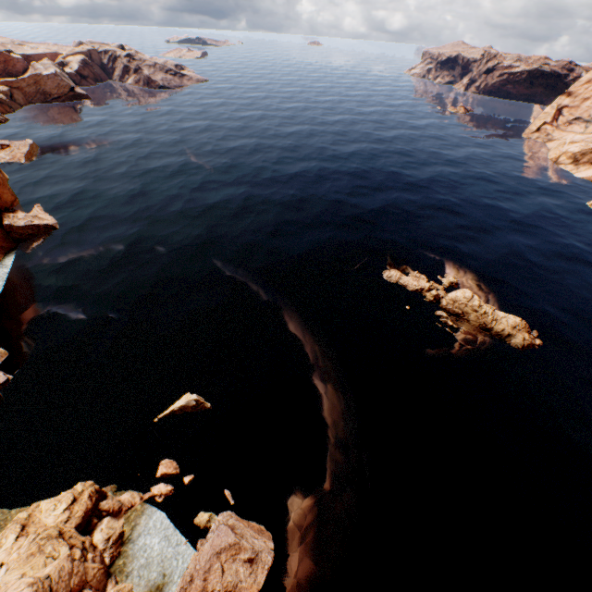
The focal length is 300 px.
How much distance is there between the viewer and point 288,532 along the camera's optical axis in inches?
750

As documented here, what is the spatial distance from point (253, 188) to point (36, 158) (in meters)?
45.6

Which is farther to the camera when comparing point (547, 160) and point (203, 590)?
point (547, 160)

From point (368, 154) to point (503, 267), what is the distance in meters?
44.0

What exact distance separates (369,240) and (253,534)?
37.4m

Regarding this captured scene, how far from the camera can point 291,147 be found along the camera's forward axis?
72.1 metres

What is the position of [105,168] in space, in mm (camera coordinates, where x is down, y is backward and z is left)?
(-24949, -58062, 37287)

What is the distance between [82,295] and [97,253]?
7979 mm

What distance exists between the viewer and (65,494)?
18734 mm

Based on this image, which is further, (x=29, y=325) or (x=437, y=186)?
(x=437, y=186)

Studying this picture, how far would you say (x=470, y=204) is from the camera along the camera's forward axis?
54406mm

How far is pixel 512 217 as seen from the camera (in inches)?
2026

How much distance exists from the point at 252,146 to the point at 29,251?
5074cm

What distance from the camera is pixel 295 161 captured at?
6581cm

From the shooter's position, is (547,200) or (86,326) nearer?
(86,326)

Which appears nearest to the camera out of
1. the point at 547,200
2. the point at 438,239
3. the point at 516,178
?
the point at 438,239

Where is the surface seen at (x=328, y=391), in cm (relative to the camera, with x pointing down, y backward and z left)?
(851, -2630, -292)

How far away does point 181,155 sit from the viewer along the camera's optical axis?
64.9m

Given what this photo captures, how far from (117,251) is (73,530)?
1246 inches

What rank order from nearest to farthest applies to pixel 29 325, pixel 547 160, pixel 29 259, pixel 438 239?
pixel 29 325, pixel 29 259, pixel 438 239, pixel 547 160

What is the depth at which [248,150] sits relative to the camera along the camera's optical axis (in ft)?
227

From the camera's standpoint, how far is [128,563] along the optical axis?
1711 cm

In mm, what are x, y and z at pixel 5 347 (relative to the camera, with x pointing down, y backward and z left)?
(4851, -27969, 27488)
